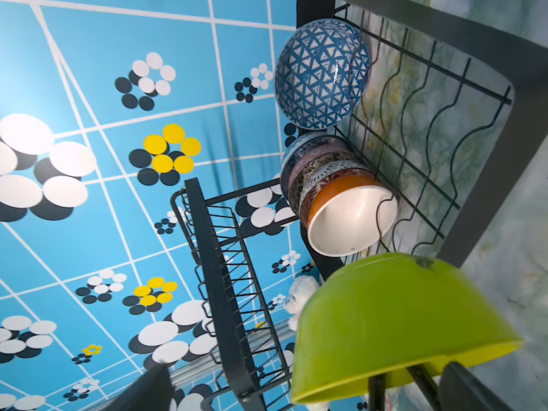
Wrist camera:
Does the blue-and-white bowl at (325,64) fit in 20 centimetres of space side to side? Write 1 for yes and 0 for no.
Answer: 1
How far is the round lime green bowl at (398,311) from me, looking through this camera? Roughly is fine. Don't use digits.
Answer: Thirteen centimetres.
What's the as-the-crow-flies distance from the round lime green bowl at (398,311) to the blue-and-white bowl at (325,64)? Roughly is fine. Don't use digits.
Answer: Twenty-eight centimetres.
